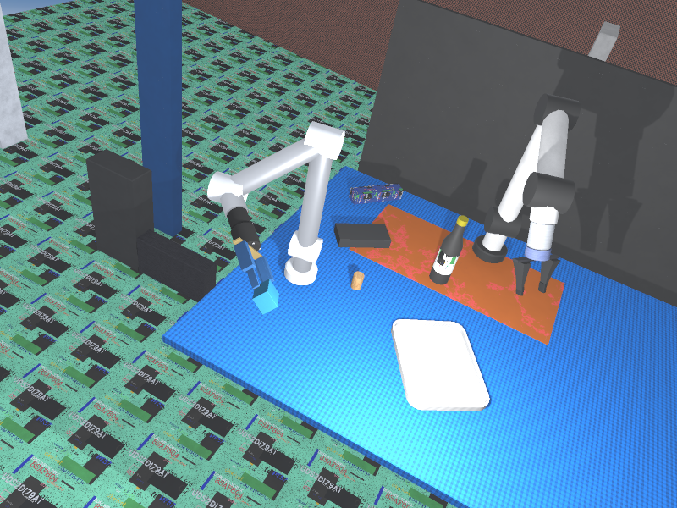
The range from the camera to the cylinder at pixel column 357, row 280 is 1.53 meters.
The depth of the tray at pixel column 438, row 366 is 1.40 meters.
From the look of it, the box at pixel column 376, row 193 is 1.89 meters from the camera.
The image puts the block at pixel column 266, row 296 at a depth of 1.13 meters.
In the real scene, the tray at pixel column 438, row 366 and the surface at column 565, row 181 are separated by 0.55 meters, point to point.
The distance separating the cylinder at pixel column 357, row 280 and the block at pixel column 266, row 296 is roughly 0.45 meters.
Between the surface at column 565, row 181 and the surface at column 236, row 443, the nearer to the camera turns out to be the surface at column 565, row 181.
